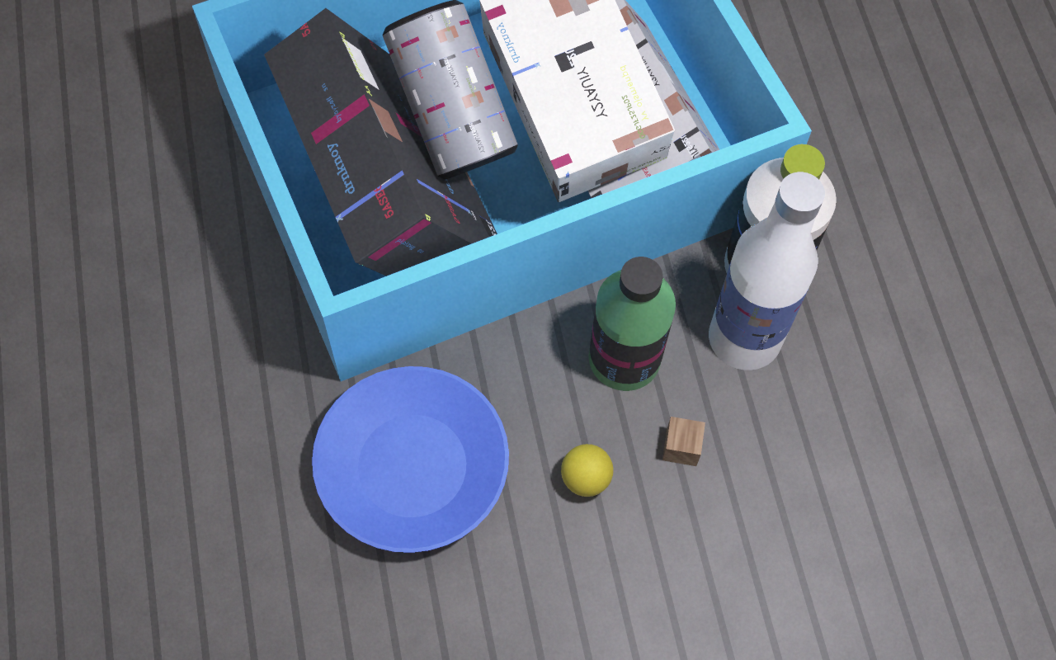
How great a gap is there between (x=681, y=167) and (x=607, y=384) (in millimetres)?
182

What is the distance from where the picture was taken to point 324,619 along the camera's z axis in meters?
1.012

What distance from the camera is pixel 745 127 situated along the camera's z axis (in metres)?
1.142

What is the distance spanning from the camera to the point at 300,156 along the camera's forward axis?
1.175 metres

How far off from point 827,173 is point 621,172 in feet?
0.720

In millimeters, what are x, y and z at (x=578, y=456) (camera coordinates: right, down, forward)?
(38, 95, 1029)

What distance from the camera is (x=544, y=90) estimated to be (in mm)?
1022

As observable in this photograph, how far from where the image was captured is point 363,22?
118.4cm

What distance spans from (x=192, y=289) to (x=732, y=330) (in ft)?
1.440

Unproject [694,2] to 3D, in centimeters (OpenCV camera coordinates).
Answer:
(13.9, -27.4, 114.6)

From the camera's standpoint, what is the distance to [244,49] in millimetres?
1148

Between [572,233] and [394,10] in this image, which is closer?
[572,233]

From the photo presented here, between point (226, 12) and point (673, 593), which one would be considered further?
point (226, 12)

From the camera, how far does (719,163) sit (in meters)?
1.043

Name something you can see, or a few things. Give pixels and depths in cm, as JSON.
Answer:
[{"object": "box", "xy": [371, 149], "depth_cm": 100.3}, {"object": "block", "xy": [683, 441], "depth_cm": 104.7}]

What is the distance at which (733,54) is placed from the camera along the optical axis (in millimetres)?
1111

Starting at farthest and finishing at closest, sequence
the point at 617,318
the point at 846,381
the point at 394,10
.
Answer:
the point at 394,10, the point at 846,381, the point at 617,318

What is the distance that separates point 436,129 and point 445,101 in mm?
22
